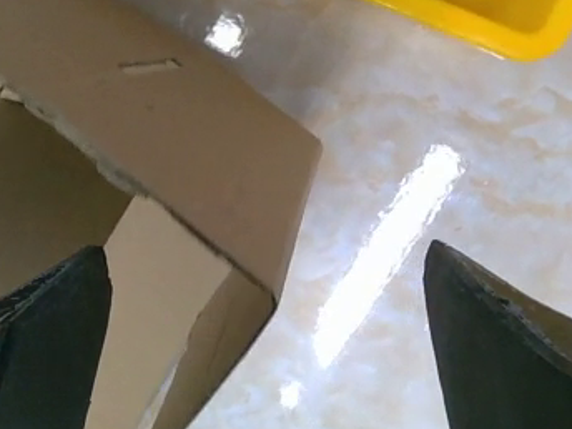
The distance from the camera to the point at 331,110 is 334 mm.
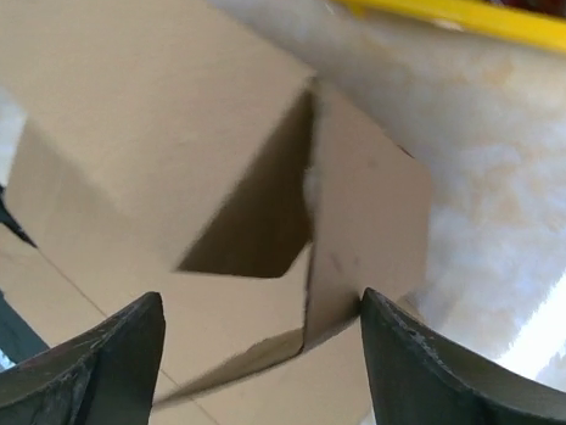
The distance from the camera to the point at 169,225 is 132 mm.
